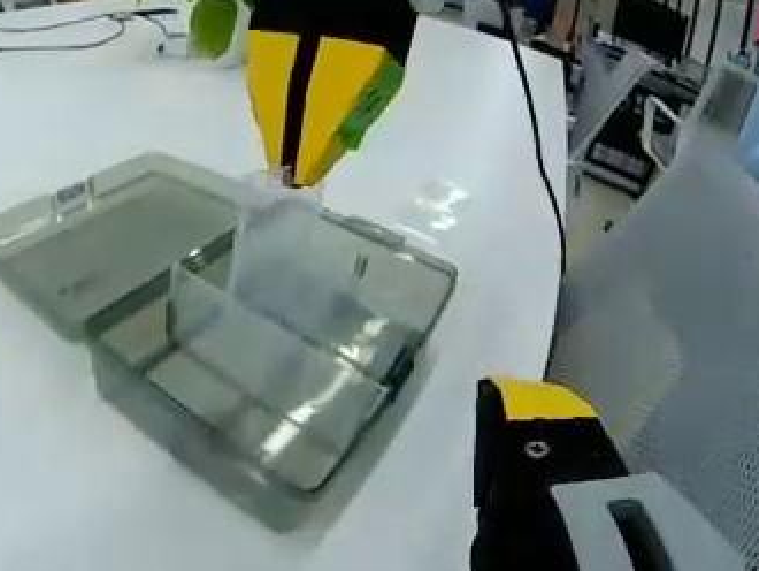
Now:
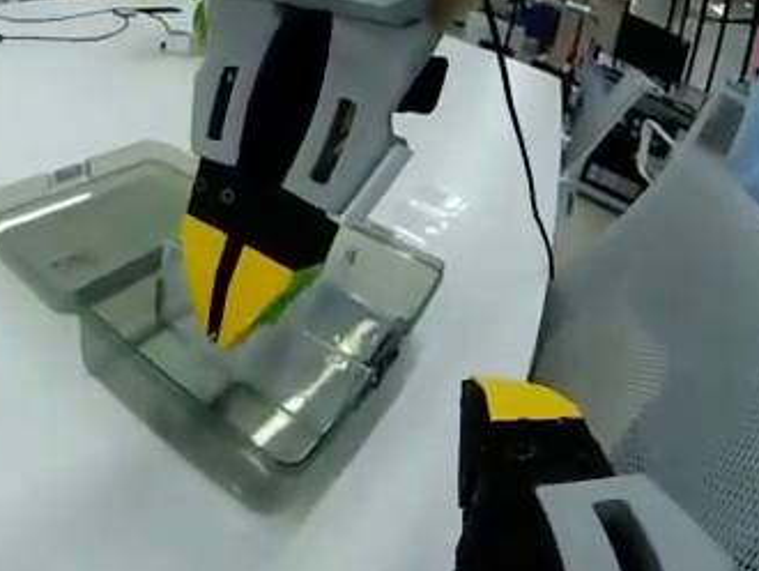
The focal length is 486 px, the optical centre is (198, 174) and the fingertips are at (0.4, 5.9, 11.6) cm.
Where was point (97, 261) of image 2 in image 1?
[105, 287]
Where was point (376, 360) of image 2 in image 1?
[392, 376]
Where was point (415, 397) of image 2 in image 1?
[431, 408]
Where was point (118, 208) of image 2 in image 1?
[123, 228]
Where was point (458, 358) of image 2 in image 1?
[474, 363]
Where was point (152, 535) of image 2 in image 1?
[170, 560]
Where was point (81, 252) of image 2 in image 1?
[89, 277]
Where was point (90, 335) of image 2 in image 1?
[101, 362]
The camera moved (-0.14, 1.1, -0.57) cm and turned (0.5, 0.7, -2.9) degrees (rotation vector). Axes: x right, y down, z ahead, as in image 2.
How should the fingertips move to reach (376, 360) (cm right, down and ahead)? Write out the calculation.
Same point in image 1: (392, 376)
Lens distortion: too large to triangulate
Depth by eye ~ 17.9 cm
Right of the camera ~ 7.3 cm
Down from the camera ~ 7.6 cm
From the fingertips = (right, down, depth) - fingertips = (7.3, 7.6, 17.9) - (0.4, 5.9, 11.6) = (6.9, 1.7, 6.3) cm
Between the fingers? no
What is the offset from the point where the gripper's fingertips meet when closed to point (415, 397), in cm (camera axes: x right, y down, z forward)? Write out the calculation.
Same point in image 1: (431, 408)
Lens distortion: too large to triangulate
Depth by eye ~ 21.2 cm
Right of the camera ~ 11.1 cm
Down from the camera ~ 11.4 cm
From the fingertips = (right, down, depth) - fingertips = (11.1, 11.4, 21.2) - (0.4, 5.9, 11.6) = (10.7, 5.5, 9.6) cm
Between the fingers? no
